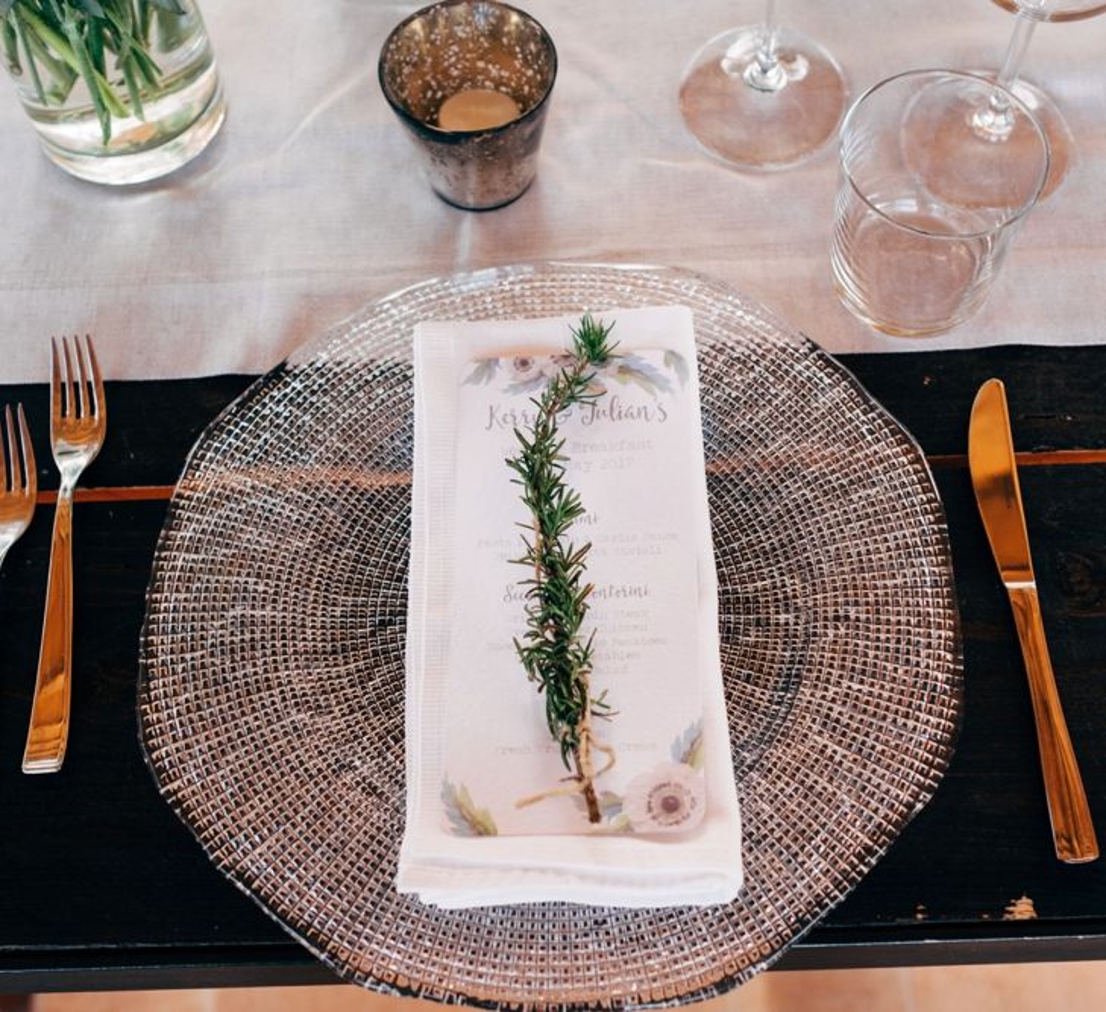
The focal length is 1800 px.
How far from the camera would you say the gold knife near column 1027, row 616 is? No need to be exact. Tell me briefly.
About 70 centimetres from the camera.
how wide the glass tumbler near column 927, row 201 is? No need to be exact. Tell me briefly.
About 8 centimetres, judging by the image.
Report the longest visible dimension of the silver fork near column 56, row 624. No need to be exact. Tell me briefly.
Probably 18 centimetres.
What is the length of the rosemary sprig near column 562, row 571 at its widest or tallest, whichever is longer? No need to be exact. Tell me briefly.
19 centimetres or so.
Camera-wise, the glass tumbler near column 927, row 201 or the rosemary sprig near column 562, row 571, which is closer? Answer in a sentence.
The rosemary sprig is closest.
